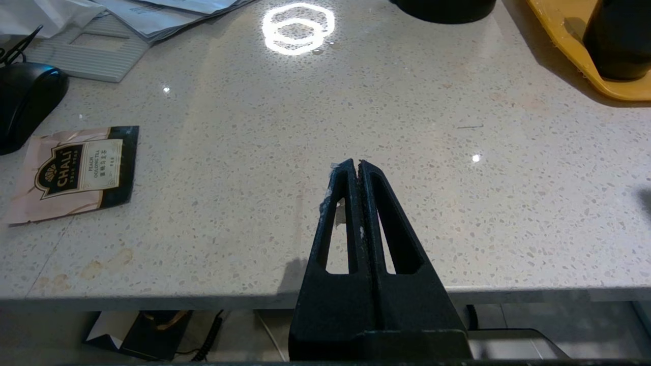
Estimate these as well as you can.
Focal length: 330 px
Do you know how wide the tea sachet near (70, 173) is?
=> 3.7 in
